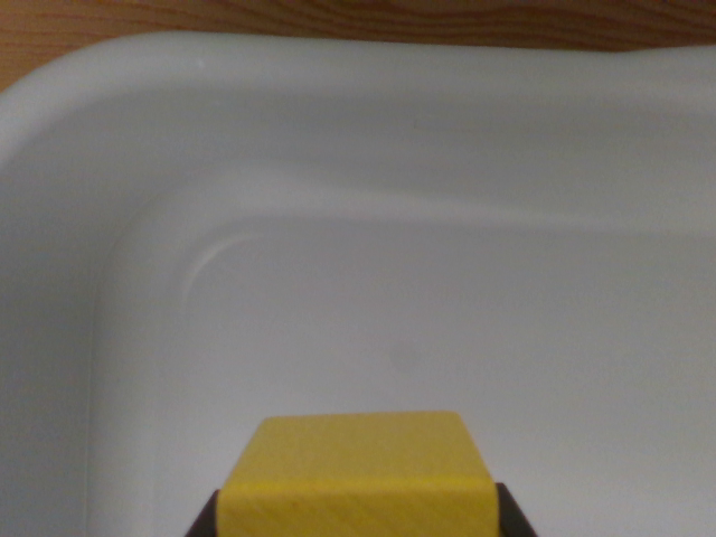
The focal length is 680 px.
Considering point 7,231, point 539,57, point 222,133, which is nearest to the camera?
point 539,57

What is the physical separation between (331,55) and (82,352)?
0.190 metres

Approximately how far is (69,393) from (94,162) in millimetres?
113

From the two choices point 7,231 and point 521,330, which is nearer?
point 7,231

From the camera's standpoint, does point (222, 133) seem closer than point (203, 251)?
Yes

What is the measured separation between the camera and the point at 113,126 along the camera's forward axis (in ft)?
0.816

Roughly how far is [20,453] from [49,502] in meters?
0.034

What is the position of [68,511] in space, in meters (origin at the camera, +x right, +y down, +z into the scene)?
(-0.136, 0.109, 0.320)

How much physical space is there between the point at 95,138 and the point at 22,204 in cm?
3.6

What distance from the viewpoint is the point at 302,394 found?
13.21 inches

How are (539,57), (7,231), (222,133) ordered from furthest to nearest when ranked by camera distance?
(222,133)
(7,231)
(539,57)

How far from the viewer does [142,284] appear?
331mm

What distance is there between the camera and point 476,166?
0.318 m

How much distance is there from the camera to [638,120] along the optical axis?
0.228m

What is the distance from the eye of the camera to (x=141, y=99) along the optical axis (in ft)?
0.764

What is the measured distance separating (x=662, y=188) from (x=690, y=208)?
0.054 ft

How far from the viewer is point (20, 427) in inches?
11.16

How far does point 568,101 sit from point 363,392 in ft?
0.573

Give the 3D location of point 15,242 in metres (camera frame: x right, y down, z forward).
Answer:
(-0.131, -0.013, 0.260)

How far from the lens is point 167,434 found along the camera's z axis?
33.7cm

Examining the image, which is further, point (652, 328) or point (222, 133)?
point (652, 328)

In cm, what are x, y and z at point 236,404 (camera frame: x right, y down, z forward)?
(-6.2, 6.3, 33.6)

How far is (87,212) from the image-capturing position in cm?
29.0
